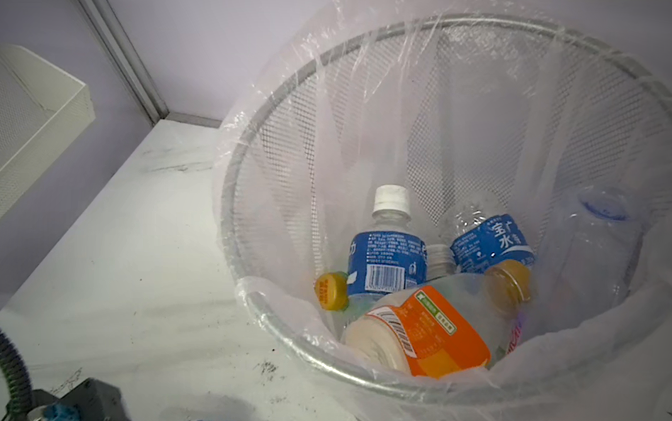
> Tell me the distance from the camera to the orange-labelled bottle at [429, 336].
12.7 in
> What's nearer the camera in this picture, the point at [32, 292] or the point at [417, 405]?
The point at [417, 405]
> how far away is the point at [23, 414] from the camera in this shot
9.8 in
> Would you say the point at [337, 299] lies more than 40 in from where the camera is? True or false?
False
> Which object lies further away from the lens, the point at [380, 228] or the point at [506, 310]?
The point at [380, 228]
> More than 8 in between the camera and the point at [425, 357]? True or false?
True
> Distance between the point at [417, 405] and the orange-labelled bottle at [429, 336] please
5.1 in
